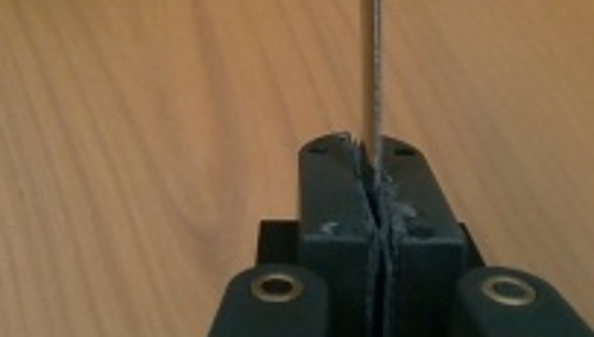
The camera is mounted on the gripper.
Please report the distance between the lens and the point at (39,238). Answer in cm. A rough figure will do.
It's 16 centimetres away.
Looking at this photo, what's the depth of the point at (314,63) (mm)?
That's 177 millimetres.
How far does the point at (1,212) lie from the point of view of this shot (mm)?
Close to 162 millimetres.
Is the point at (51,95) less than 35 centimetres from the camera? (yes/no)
Yes
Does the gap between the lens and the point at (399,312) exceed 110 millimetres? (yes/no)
No
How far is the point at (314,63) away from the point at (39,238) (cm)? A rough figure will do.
It's about 9 centimetres.
